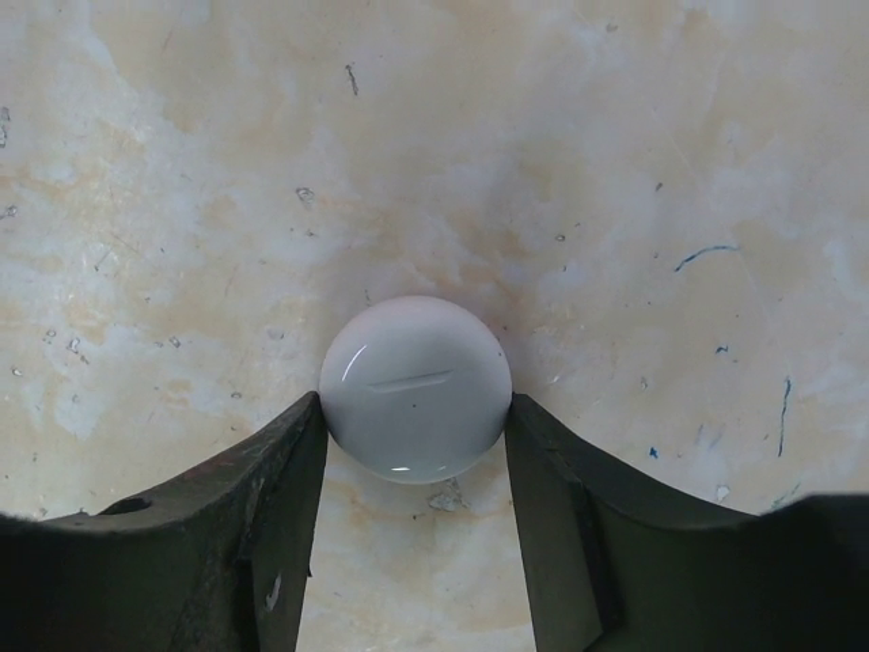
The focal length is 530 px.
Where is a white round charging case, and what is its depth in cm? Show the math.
Pixel: (414, 387)
Endpoints: (349, 322), (483, 456)
Span in the image = sqrt((483 - 349)^2 + (456 - 322)^2) = 190 px
Actual span: about 4.8 cm
Depth = focal length * actual span / span in the image = 530 * 4.8 / 190 = 13.4 cm
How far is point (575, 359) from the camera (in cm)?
14.9
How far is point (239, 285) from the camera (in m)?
0.143
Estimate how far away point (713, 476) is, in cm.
15.8
